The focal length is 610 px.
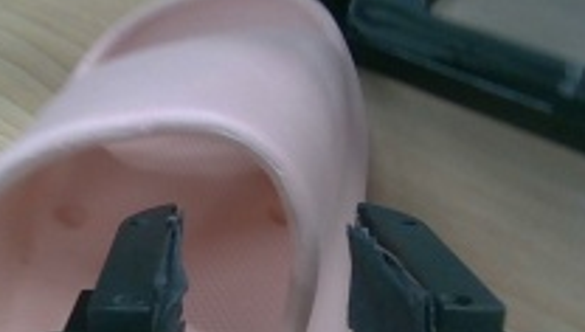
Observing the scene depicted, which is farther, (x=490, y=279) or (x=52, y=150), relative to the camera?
(x=490, y=279)

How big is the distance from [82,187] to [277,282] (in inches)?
2.61

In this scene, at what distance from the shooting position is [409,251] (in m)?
0.088

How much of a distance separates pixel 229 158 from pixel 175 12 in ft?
0.183

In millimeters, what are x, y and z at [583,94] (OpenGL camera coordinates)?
(95, 23, -218)

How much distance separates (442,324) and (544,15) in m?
0.222

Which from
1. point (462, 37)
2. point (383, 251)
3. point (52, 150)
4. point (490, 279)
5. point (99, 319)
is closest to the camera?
point (99, 319)

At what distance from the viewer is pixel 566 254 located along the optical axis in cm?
19.0

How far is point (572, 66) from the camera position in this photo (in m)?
0.227

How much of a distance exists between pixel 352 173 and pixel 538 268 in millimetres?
61

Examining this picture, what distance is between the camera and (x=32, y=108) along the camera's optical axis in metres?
0.240

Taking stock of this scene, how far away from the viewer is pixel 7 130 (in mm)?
232

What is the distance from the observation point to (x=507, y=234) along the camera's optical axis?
195mm

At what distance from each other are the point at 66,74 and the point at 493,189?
17.3 cm

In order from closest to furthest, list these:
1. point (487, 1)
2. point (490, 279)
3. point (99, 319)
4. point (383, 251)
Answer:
point (99, 319), point (383, 251), point (490, 279), point (487, 1)

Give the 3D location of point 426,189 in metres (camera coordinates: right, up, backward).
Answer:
(0.043, -0.008, -0.207)

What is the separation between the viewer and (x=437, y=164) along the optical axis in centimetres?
21.5

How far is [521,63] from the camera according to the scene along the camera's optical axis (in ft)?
0.753

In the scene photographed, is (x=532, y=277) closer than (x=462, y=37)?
Yes

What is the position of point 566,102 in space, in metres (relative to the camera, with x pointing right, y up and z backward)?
(0.089, 0.020, -0.217)

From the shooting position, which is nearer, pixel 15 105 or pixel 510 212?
pixel 510 212

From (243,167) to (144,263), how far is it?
0.388ft

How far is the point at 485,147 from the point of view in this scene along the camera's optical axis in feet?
0.719
